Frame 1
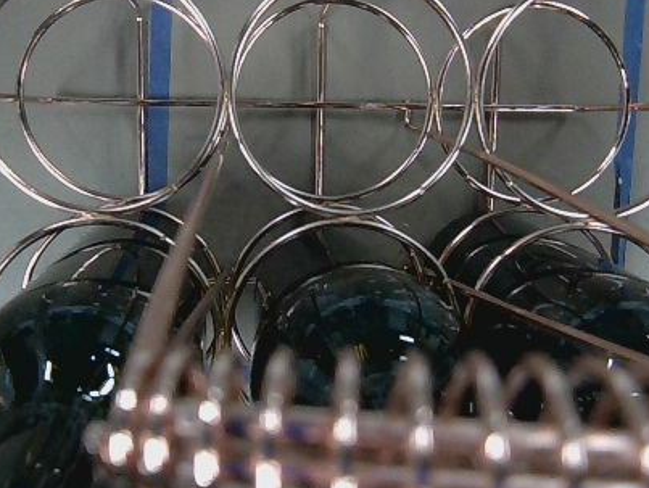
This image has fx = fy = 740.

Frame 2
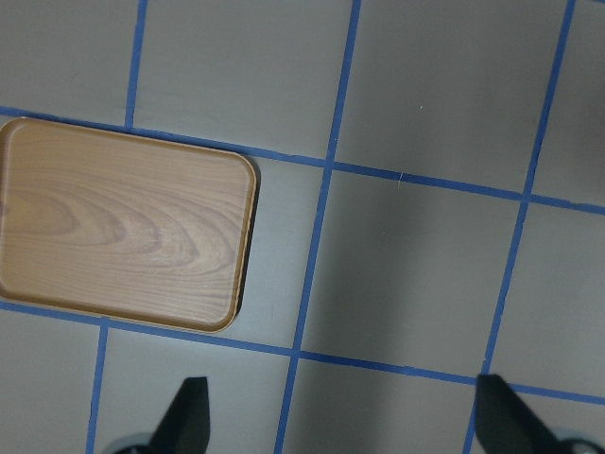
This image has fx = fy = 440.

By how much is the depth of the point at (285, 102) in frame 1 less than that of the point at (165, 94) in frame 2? 15.1 centimetres
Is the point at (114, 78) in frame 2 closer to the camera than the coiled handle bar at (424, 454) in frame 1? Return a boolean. False
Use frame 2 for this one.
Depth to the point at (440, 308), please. Roughly 54.6 centimetres
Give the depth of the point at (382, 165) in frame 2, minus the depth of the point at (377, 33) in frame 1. 16.2 centimetres
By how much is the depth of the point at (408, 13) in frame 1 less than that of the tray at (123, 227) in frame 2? 16.8 centimetres
